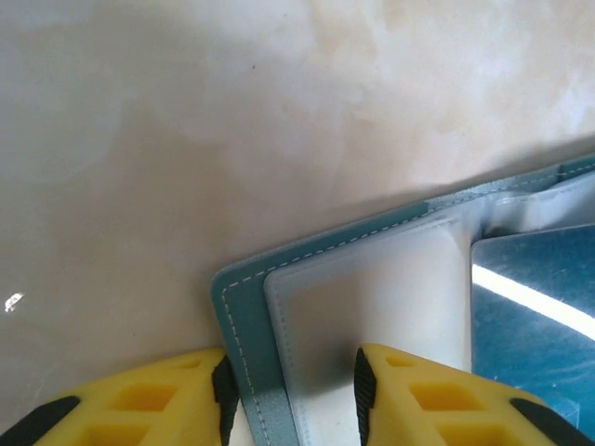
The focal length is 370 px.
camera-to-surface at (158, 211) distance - 7.2 centimeters
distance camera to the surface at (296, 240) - 8.4 centimeters
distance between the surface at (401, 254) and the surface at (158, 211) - 5.9 centimeters
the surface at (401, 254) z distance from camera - 9.4 centimeters
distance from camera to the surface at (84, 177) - 6.6 centimeters
